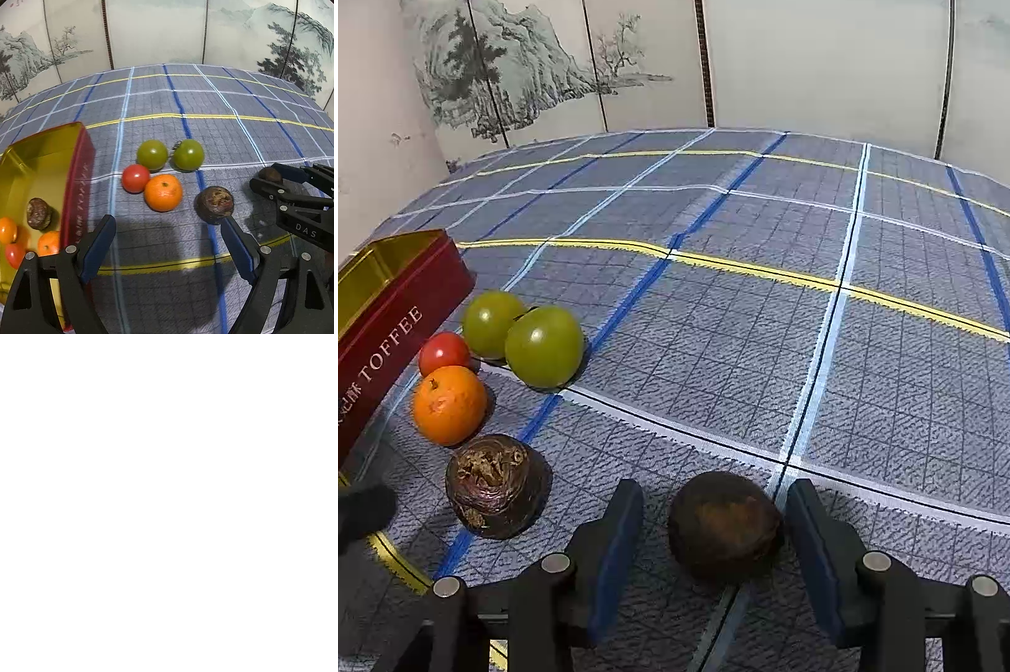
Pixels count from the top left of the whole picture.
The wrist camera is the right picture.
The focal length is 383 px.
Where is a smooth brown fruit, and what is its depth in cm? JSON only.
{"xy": [726, 529], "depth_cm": 9.8}
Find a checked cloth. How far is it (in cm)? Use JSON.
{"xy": [904, 343], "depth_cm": 16.5}
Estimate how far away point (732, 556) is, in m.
0.10
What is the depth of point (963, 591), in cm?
6.3
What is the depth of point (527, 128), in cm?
103.0
